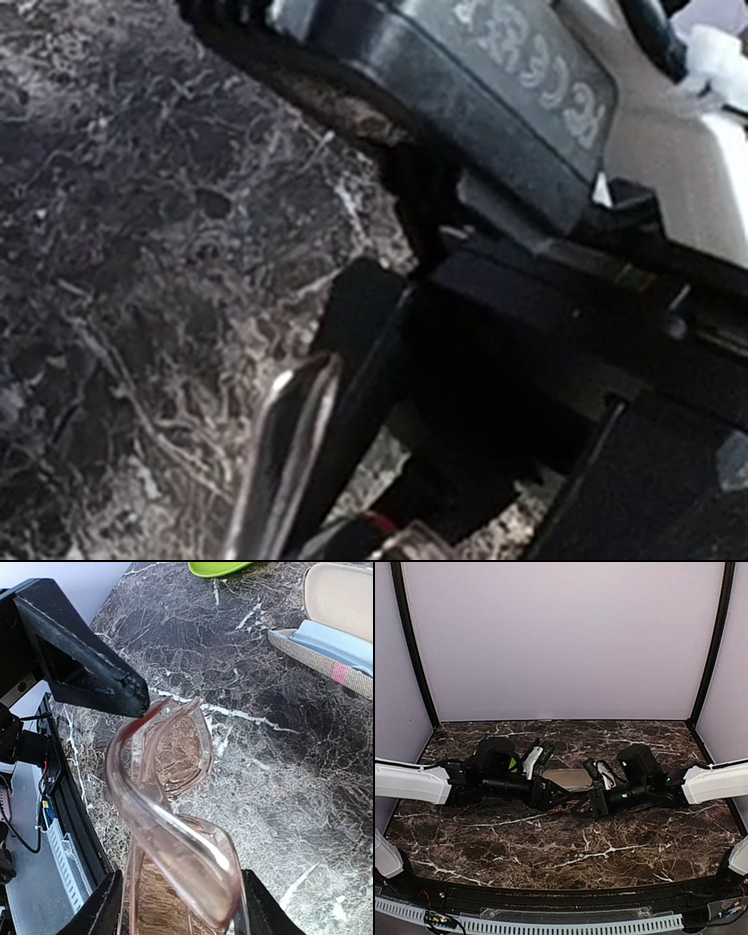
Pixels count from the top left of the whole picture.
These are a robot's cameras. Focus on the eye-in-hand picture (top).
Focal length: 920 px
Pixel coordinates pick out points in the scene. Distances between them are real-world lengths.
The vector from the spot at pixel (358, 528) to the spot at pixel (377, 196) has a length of 28.3 centimetres.
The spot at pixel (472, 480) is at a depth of 18.1 centimetres.
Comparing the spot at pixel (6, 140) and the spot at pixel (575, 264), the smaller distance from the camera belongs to the spot at pixel (575, 264).
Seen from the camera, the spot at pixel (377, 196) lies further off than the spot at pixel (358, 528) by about 26.9 centimetres.
